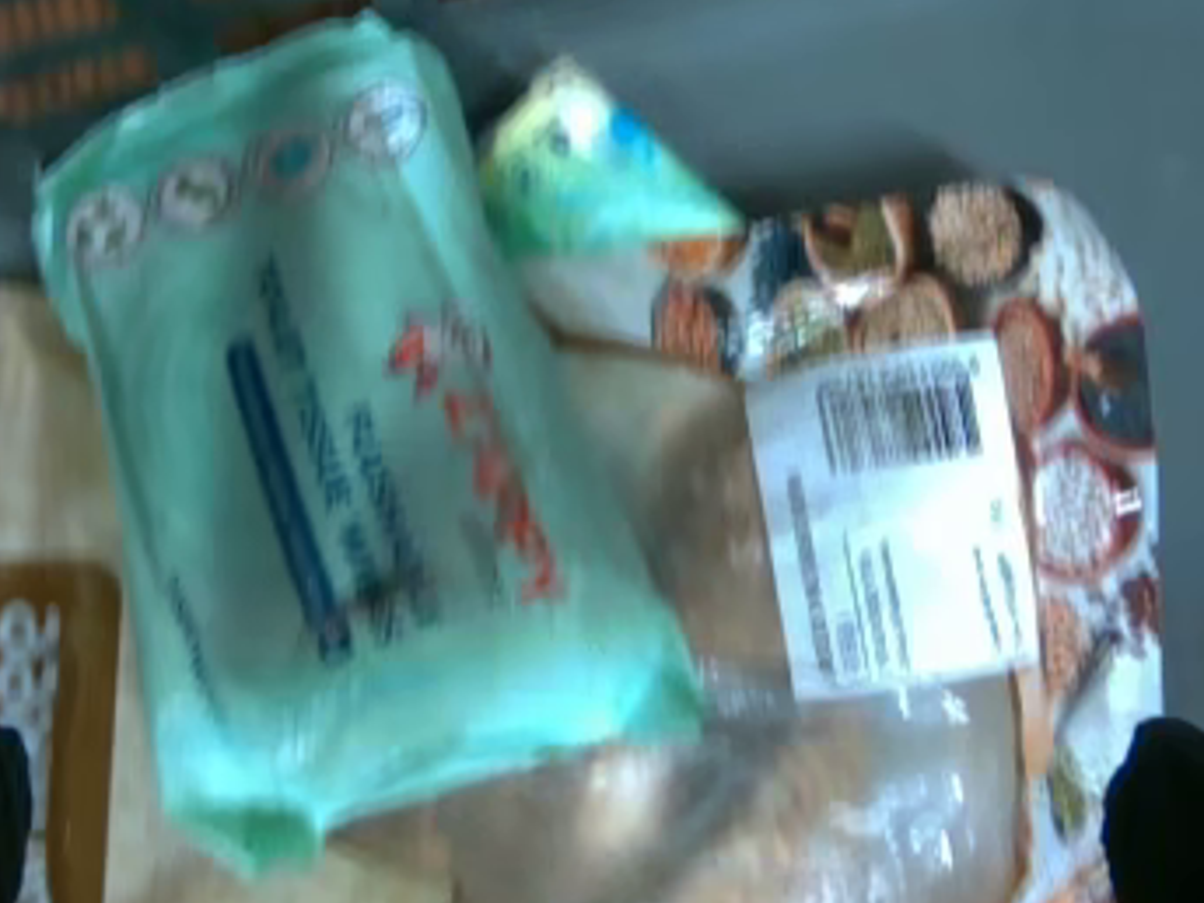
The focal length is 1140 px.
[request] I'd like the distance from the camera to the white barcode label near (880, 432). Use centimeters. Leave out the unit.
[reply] 17.0
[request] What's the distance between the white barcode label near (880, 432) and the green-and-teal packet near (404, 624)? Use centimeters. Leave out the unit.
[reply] 7.5
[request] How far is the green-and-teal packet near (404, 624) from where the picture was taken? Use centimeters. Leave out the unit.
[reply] 14.9
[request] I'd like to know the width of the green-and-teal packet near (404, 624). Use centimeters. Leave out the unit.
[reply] 6.4
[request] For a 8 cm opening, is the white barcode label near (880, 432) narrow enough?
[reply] yep
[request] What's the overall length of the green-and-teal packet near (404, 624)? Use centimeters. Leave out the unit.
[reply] 11.5
